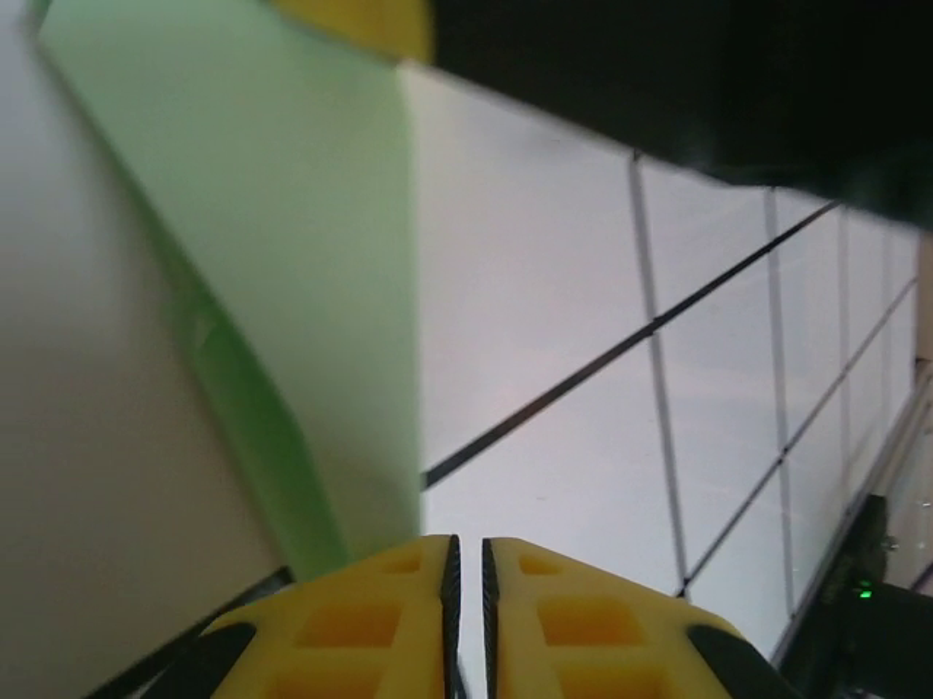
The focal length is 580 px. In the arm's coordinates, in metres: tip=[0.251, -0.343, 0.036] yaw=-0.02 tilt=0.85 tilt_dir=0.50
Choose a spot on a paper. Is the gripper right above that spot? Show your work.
Paper: at (293, 191)
Spot straight below the gripper: (378, 521)
Gap right in the picture ≈ -0.017 m
Gap up in the picture ≈ 0.061 m
Picture right, in the arm's axes = (cos(yaw), sin(yaw)) = (cos(-0.02), sin(-0.02)) = (1.000, -0.020)
Picture up, in the arm's axes = (-sin(yaw), cos(yaw)) = (0.020, 1.000)
Move = gap right × picture right + gap up × picture up = -0.017 × (1.000, -0.020) + 0.061 × (0.020, 1.000) = (-0.016, 0.061) m
Target = tip + move = (0.251, -0.343) + (-0.016, 0.061) = (0.235, -0.282) m
Distance to move = √((-0.016)² + 0.061²) = 0.063 m
Lined up (within 0.02 m)? 0.063 ≥ 0.02, so no
